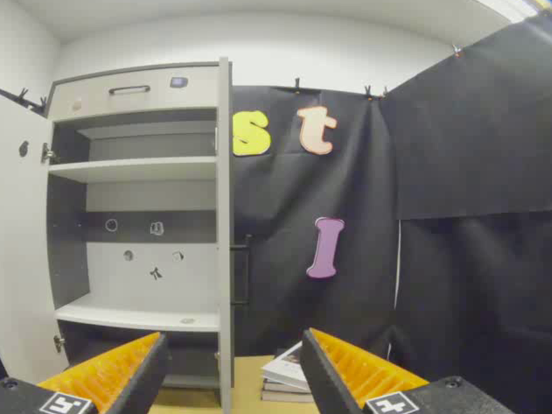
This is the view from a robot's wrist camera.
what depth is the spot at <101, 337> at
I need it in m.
approximately 0.745m
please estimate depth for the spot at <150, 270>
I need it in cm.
approximately 85.4cm
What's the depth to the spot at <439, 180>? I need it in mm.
approximately 986mm
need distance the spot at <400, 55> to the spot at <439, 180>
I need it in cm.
approximately 128.4cm
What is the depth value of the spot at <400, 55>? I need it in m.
approximately 1.583m
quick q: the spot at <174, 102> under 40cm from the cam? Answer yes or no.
no
